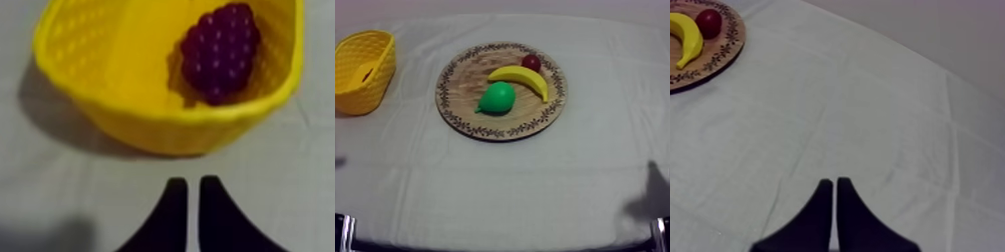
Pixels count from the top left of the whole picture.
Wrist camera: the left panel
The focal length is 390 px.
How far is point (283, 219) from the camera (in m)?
0.31
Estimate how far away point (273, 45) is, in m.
0.32
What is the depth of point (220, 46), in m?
0.33
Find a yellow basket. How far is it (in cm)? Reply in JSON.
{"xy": [148, 121], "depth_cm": 23.8}
